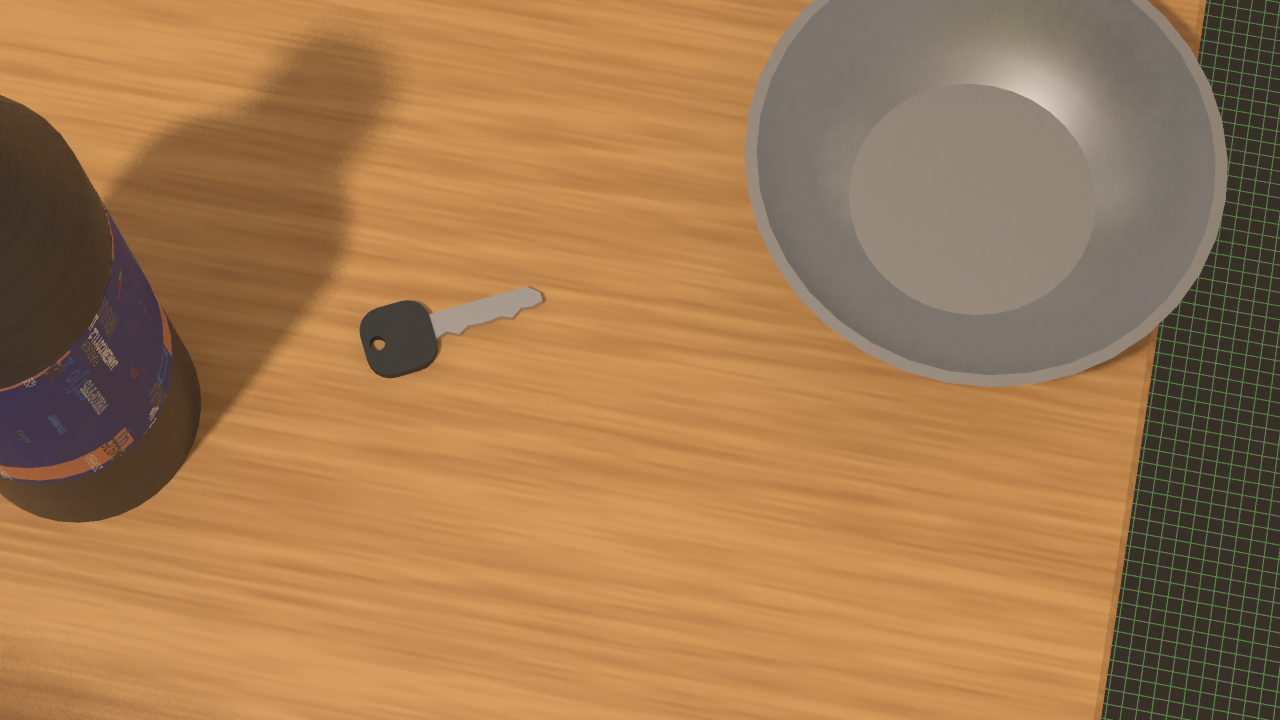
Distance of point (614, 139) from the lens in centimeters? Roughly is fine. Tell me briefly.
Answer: Approximately 70 cm.
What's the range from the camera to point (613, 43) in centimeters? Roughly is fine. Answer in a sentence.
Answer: That's 70 cm.
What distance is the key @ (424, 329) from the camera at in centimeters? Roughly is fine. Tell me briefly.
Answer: Somewhere near 68 cm.
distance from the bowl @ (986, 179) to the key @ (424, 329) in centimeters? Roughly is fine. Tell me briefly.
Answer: ~15 cm
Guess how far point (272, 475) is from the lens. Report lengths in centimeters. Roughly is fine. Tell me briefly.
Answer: Approximately 67 cm.
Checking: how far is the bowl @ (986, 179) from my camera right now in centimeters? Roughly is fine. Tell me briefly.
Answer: Estimated at 69 cm.
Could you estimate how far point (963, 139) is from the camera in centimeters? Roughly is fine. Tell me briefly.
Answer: Somewhere near 69 cm.
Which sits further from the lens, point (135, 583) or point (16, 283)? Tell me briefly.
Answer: Point (135, 583), by depth.
